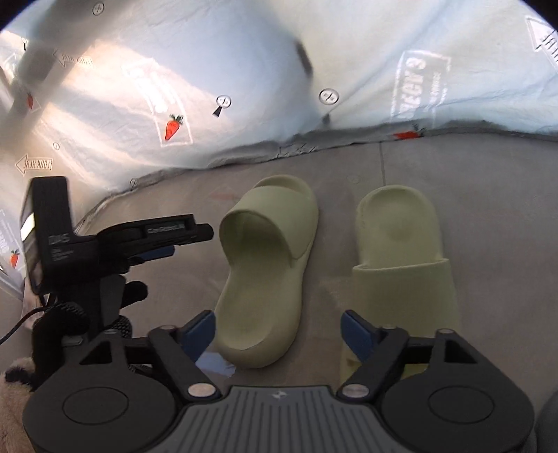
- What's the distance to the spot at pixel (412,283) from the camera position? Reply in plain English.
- I'd say 7.1 in.
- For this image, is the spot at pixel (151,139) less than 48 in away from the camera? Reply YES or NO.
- YES.
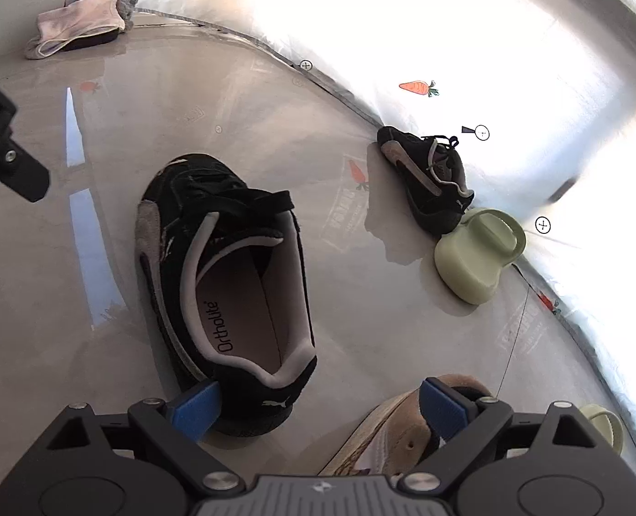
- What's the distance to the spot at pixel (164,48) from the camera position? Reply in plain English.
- I'd say 20.6 in.
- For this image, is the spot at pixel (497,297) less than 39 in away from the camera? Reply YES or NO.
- YES.
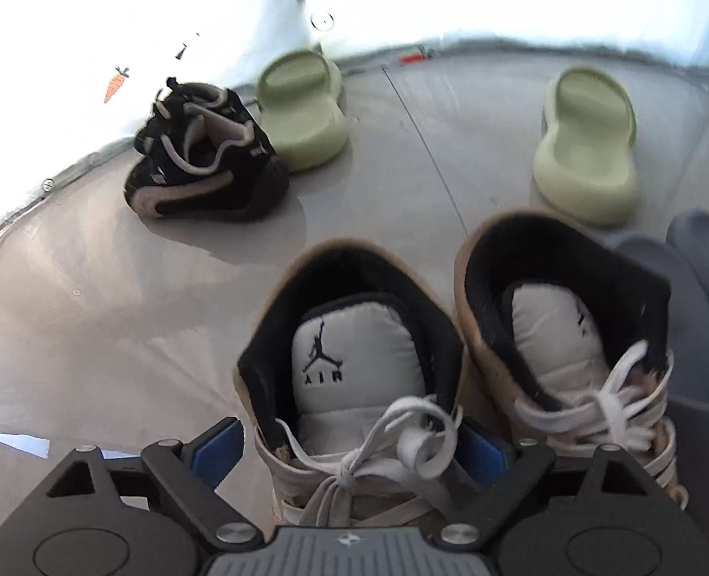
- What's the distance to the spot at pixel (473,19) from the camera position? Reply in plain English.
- I'd say 17.3 in.
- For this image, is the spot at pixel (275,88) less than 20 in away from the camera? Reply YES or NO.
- YES.
